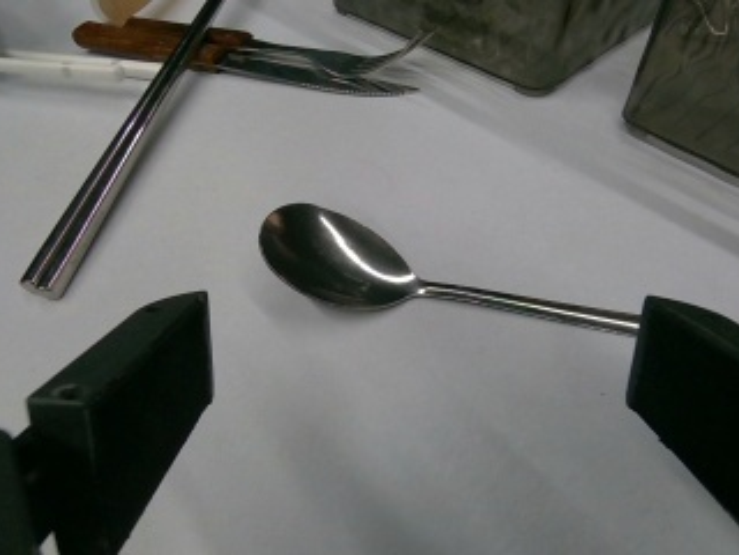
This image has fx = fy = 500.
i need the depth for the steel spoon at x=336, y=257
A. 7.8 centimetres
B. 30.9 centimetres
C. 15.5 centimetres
C
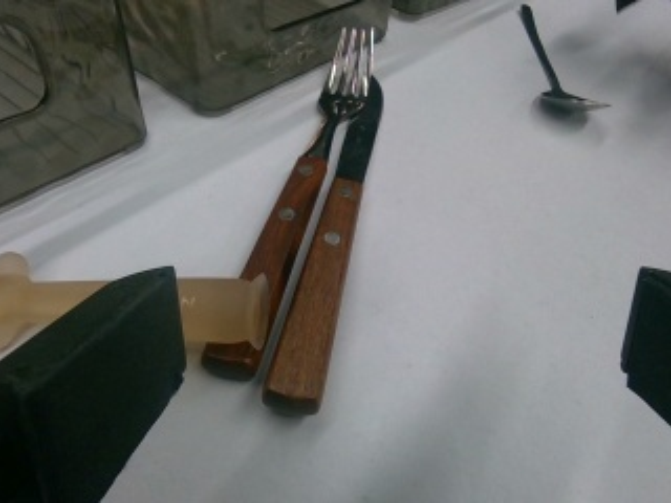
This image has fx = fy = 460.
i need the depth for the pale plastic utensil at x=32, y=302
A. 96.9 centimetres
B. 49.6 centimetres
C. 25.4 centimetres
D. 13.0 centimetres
D
